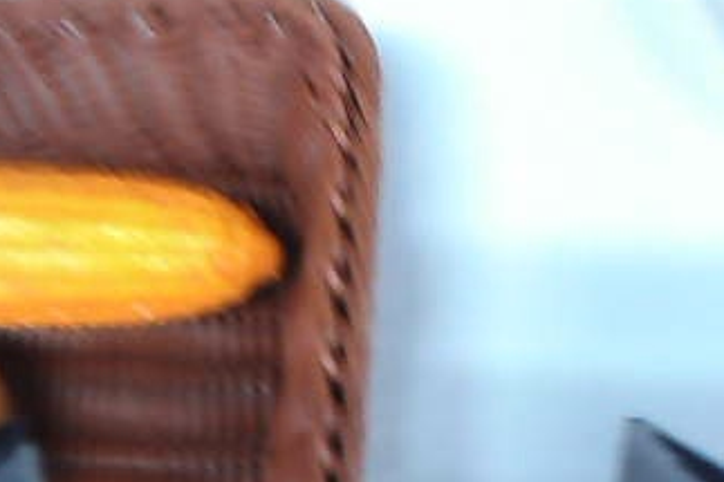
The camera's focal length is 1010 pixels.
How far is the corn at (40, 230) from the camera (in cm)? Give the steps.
True size ≈ 4.5 cm
Opposite edges: (32, 328), (46, 168)
Apparent size = √((46 − 32)² + (328 − 168)²) = 161 px
Distance = focal length × true size ÷ apparent size = 1010 × 4.5 ÷ 161 = 28.2 cm
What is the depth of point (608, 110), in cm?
31.6
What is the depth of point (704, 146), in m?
0.31
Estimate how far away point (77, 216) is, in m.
0.27
